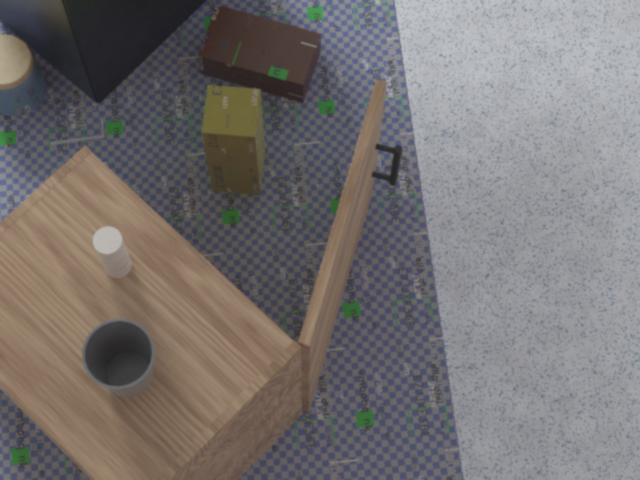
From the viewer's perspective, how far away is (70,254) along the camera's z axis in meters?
1.584

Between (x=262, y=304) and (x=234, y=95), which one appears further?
(x=262, y=304)

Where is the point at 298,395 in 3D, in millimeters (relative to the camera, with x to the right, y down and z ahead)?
(-28, 200, 1765)

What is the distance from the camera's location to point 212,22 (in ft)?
6.630

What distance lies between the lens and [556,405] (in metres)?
2.607

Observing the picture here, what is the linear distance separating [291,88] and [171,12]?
0.697ft

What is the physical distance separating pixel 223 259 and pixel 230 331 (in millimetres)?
419

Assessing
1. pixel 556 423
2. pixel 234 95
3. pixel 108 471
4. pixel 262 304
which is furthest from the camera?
pixel 556 423

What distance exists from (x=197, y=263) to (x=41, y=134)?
0.552 meters

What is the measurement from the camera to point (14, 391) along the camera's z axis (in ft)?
5.022

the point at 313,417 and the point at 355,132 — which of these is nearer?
the point at 313,417

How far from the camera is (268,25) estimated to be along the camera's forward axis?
2020mm

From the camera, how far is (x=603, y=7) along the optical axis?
9.473 ft

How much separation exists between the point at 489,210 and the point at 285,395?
1.140 meters

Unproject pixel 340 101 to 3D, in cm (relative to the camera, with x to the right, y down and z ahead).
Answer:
(3.1, -20.7, 205.0)

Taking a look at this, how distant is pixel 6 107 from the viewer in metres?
2.002

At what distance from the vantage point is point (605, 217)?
2.733 meters
